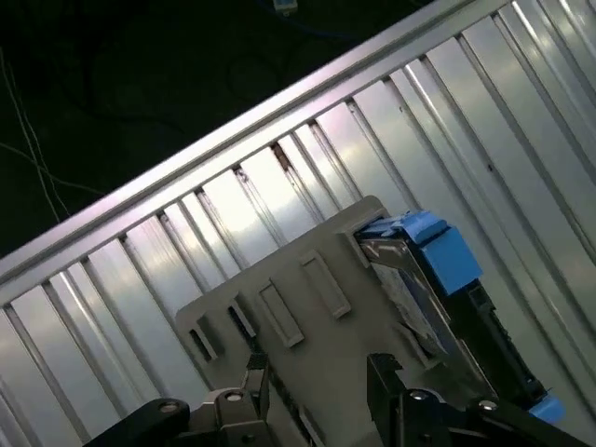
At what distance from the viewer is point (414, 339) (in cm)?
28.5

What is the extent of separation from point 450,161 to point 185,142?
3.182ft

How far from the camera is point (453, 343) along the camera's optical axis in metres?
0.190

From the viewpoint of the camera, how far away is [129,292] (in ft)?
1.077

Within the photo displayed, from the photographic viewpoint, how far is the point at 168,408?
4.20 inches

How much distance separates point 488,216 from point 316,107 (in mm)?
186

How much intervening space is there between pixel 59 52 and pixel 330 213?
48.86 inches

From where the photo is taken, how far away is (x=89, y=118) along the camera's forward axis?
45.14 inches

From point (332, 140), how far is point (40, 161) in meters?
1.171

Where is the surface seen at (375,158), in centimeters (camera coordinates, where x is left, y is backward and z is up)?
(-7.2, -33.5, 6.2)

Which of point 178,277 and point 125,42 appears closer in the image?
point 178,277

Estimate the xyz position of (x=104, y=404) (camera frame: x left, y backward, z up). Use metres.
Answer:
(0.169, -0.324, -0.157)

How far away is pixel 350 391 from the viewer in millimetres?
320

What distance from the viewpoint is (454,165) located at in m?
0.336

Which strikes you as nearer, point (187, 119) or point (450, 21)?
point (450, 21)

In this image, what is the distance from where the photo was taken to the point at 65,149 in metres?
1.148

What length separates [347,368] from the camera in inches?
12.63

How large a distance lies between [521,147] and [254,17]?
106.4 cm

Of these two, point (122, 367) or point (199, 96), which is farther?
point (199, 96)

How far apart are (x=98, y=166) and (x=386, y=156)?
3.534 ft

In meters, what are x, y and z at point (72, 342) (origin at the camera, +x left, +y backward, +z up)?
(0.199, -0.325, -0.102)
